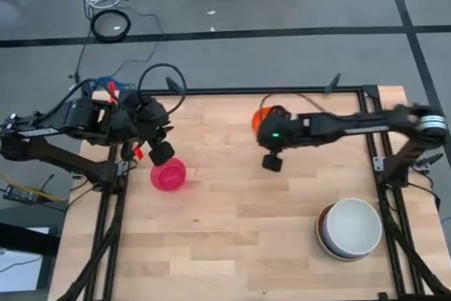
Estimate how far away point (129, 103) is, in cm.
74.2
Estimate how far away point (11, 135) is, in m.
0.637
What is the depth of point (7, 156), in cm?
69.0
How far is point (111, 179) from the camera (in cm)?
91.2
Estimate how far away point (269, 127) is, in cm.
77.9
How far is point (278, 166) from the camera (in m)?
0.891
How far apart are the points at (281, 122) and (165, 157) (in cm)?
28.6
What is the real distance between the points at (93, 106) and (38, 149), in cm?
26.5
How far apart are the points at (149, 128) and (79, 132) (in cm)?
12.5
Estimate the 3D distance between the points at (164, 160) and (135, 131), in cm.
14.3
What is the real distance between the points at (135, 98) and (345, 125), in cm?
50.0
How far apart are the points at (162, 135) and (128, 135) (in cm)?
13.2
